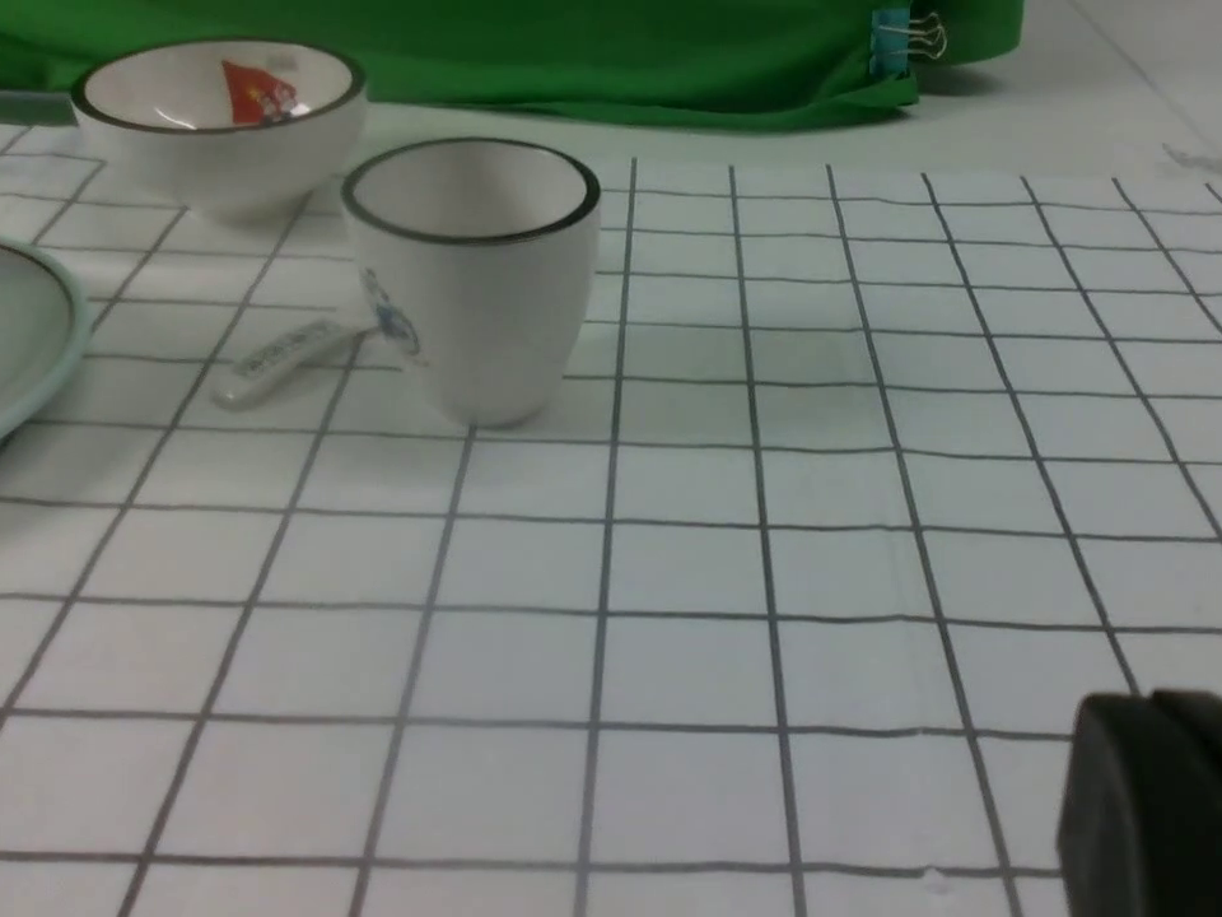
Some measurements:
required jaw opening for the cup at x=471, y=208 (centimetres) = 7.0
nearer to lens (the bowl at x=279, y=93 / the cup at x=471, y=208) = cup
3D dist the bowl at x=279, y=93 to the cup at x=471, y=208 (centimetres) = 19.0
